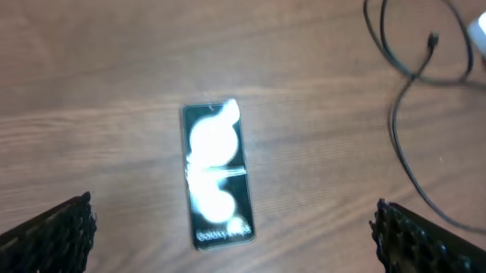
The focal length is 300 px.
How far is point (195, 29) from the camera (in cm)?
39.6
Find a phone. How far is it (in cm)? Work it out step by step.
Position in the image: (222, 226)
Opposite edges: (207, 104), (224, 245)
Apparent span = √((224 − 207)² + (245 − 104)²) = 142 px
Physical span ≈ 16.4 cm
Depth = focal length × physical span ÷ apparent span = 300 × 16.4 ÷ 142 = 34.6 cm
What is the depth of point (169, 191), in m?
0.336
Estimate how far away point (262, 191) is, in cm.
35.8
